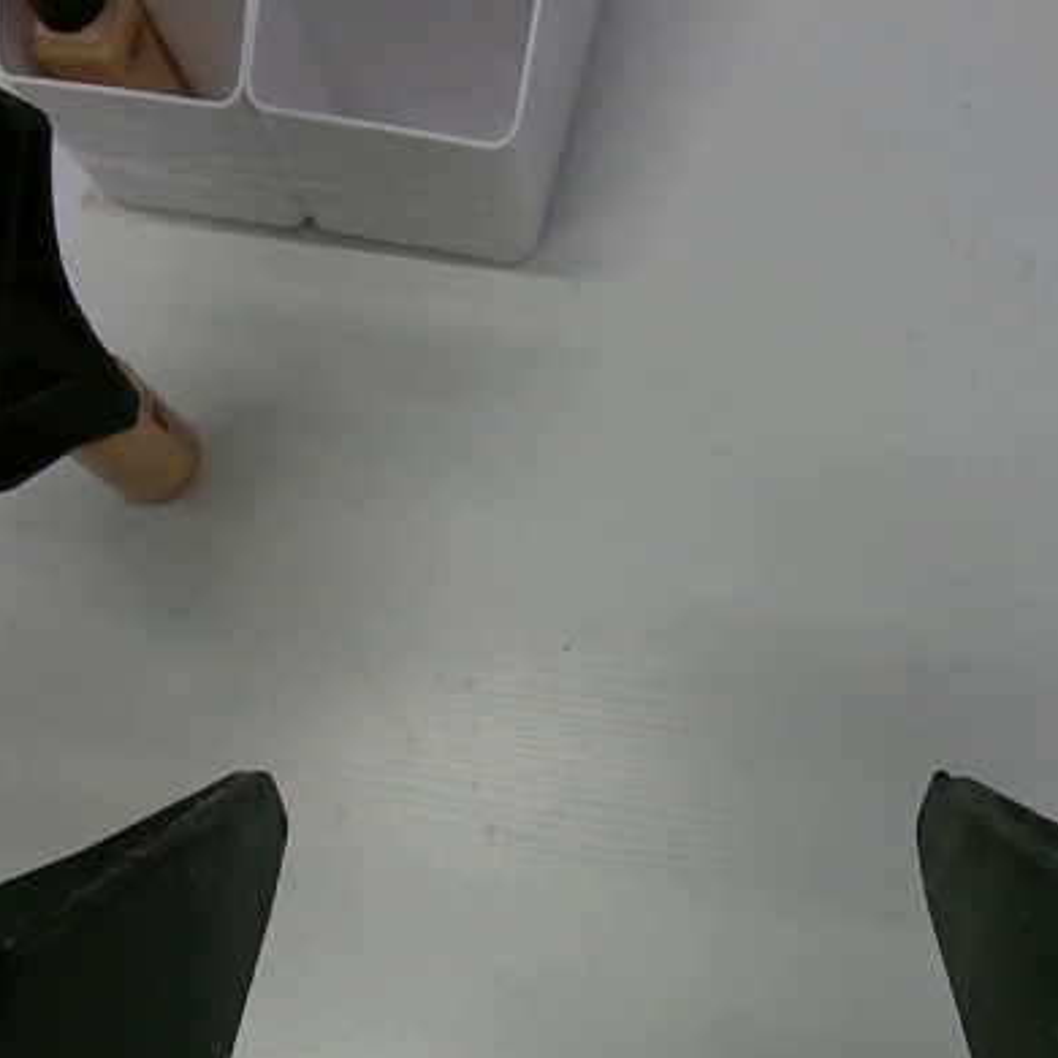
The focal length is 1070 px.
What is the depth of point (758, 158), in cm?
41.4
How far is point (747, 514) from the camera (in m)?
0.380
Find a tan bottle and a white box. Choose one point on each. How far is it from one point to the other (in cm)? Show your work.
Tan bottle: pixel (147, 462), depth ≈ 37.1 cm
White box: pixel (381, 88), depth ≈ 39.6 cm
Difference in the image plane ≈ 16.3 cm
Depth difference = 39.6 - 37.1 = 2.5 cm
Total distance = √(difference in the image plane² + depth difference²) = √(16.3² + 2.5²) = 16.5 cm
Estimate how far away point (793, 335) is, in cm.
39.6
